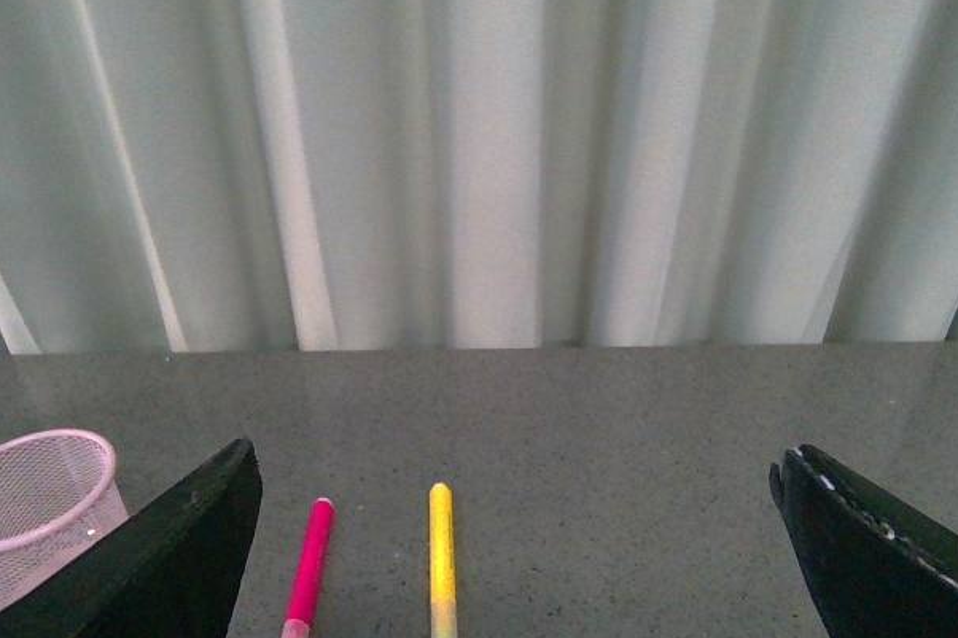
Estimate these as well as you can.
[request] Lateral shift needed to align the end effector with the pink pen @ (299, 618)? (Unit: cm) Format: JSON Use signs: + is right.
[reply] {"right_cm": -10.1}
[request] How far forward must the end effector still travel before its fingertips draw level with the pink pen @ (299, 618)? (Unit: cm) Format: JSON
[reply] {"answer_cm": 15.7}
